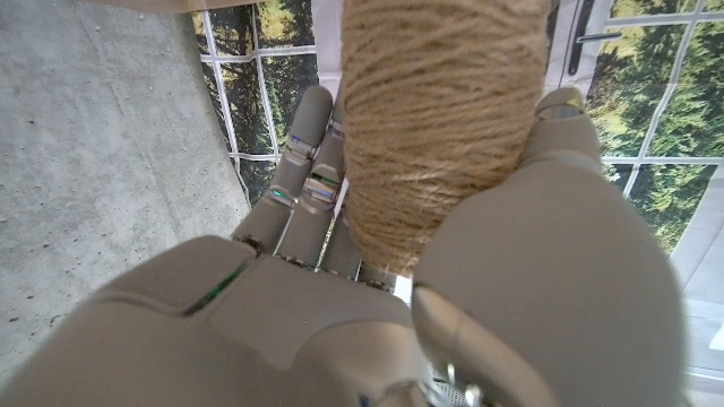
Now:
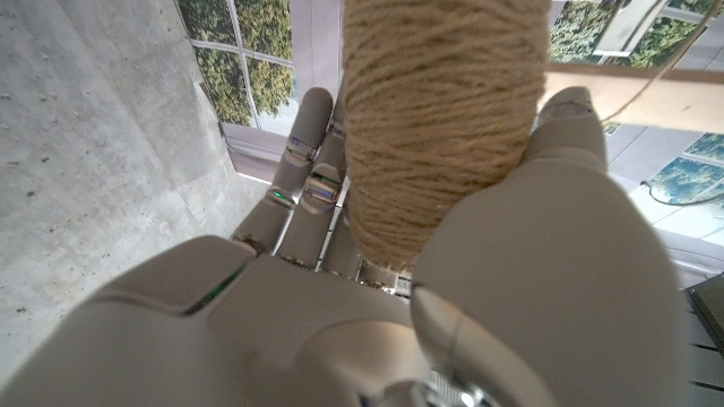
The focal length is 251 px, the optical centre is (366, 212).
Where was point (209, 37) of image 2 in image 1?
hidden
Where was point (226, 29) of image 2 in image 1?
hidden
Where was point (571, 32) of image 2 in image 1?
hidden
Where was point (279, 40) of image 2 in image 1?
hidden
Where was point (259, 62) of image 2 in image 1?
hidden
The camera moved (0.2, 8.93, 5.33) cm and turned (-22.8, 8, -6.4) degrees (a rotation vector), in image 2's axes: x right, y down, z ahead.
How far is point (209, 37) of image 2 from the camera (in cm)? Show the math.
In image 1: hidden, so can't triangulate
Estimated depth ~ 56.4 cm
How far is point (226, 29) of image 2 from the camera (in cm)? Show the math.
In image 1: hidden, so can't triangulate
Estimated depth ~ 54.7 cm
